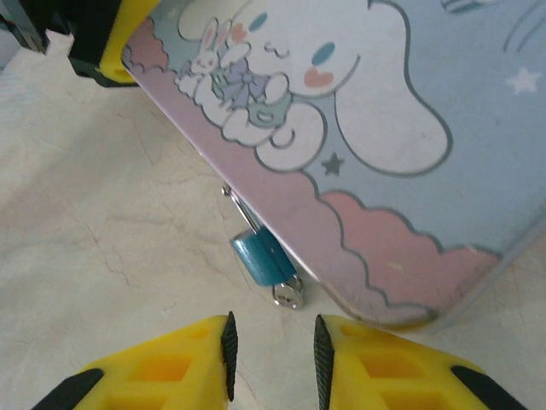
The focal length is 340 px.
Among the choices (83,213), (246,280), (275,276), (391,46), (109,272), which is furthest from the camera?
(83,213)

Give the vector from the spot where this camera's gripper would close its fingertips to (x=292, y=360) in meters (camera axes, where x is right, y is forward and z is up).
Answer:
(0.008, 0.051, -0.031)

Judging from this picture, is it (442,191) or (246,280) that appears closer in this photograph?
(442,191)

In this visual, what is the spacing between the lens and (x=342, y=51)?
0.307 feet

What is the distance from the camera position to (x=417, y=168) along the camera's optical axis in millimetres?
72

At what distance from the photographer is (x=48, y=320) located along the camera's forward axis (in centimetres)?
23.0

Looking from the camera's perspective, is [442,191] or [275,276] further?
[275,276]

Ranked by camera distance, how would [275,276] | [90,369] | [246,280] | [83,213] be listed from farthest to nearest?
1. [83,213]
2. [246,280]
3. [275,276]
4. [90,369]

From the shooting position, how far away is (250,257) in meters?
0.14

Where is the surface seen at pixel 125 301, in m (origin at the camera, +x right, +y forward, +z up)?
(-0.087, 0.202, -0.058)

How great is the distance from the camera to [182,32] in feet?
0.45

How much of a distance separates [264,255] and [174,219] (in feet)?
0.29

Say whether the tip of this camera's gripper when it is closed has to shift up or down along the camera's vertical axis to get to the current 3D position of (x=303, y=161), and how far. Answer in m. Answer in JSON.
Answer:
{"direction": "up", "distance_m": 0.047}

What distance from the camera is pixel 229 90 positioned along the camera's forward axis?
0.362ft

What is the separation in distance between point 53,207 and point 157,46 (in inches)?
8.09

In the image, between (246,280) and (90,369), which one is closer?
(90,369)

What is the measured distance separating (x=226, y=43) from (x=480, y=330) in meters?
0.14

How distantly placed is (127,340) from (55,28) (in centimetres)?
18.0

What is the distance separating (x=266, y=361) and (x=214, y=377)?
0.09m

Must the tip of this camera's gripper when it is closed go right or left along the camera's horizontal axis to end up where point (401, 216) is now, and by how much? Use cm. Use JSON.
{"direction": "right", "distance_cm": 2.6}

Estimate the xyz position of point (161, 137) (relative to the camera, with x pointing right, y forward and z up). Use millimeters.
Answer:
(-78, 244, 50)

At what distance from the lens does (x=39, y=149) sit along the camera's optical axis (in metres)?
0.33

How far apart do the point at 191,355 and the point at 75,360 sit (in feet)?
0.59

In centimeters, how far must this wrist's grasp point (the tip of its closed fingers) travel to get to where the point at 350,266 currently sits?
3.5

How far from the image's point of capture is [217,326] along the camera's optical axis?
8.2cm

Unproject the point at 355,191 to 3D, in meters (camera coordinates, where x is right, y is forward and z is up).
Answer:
(0.020, 0.077, 0.003)

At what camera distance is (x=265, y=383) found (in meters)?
0.14
